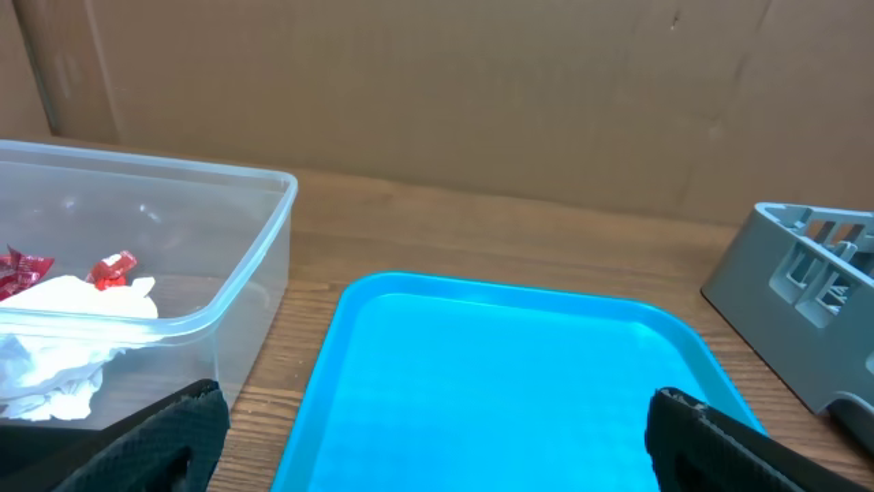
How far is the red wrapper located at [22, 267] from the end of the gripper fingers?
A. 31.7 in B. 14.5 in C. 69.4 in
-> B. 14.5 in
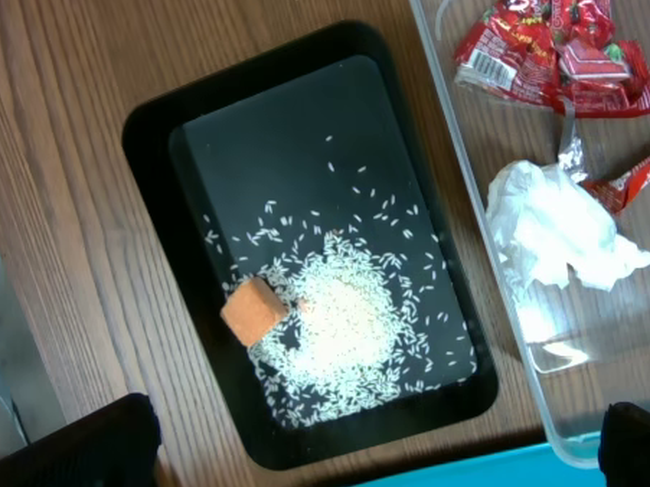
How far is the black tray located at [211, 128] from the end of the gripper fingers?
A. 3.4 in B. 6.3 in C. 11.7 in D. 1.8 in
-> C. 11.7 in
